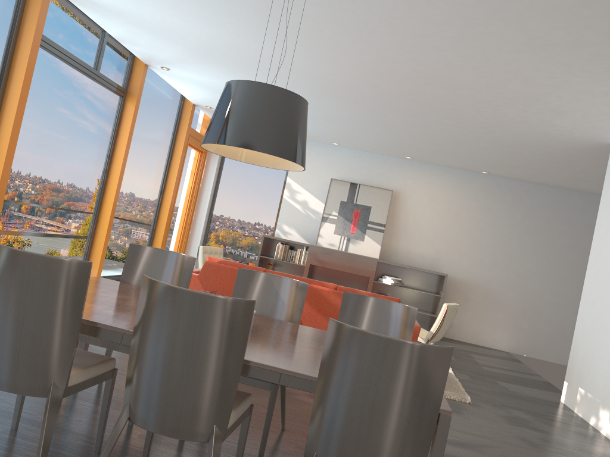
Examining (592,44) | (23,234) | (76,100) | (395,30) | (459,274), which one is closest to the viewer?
(592,44)

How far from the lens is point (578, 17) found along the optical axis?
3.67 m

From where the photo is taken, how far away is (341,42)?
16.5 feet

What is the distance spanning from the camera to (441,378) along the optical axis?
1928 mm

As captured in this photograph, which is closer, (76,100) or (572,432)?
(572,432)

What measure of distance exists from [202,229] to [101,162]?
3534 mm

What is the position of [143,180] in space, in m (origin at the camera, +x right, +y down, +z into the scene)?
(-2.57, -0.70, 8.42)

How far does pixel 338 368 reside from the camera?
1.94 meters

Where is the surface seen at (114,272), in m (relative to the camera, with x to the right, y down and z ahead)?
(-2.92, 0.75, 8.09)

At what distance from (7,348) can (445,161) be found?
8475 mm

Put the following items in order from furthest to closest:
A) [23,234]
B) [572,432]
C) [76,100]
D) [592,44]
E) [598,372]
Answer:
[76,100], [23,234], [598,372], [572,432], [592,44]

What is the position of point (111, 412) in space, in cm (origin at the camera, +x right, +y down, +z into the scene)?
(-114, 111, 311)

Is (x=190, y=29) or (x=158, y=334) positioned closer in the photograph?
(x=158, y=334)

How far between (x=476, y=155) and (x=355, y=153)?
2495mm

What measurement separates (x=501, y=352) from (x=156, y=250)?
7642 millimetres

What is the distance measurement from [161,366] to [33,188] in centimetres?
464

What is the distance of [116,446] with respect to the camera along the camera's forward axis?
8.85ft

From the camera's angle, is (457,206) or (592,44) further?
(457,206)

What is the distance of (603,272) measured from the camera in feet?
19.2

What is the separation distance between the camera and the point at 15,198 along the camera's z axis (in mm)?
5590

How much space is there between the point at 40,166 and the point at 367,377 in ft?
17.2

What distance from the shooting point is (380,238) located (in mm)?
9802

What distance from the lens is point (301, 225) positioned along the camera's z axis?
10312 mm
